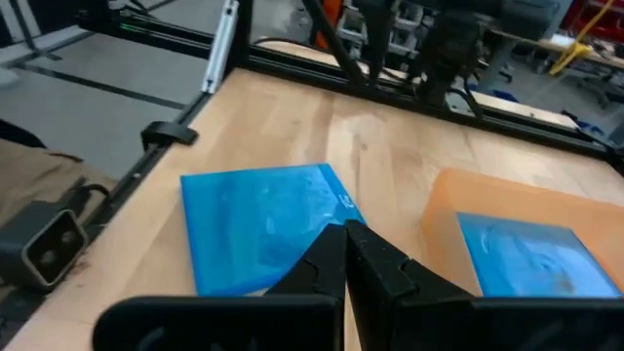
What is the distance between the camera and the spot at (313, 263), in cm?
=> approximately 7 centimetres
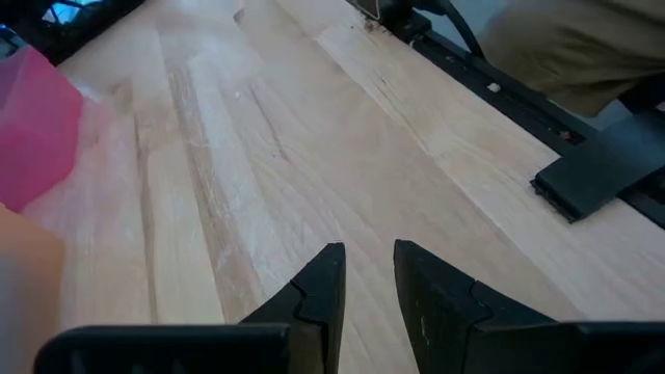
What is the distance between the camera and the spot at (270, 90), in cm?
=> approximately 27 centimetres
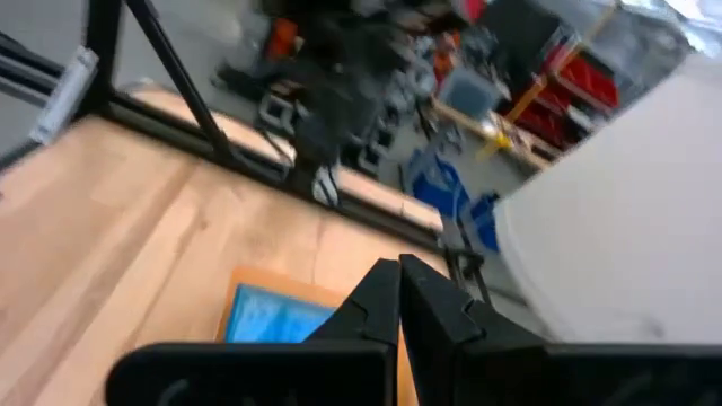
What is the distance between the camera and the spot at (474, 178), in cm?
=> approximately 345 centimetres
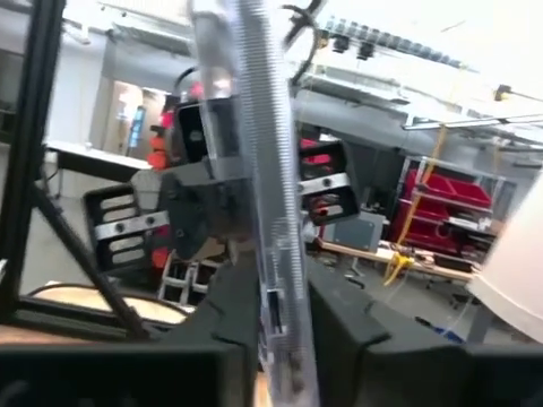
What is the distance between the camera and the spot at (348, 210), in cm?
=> approximately 26 centimetres
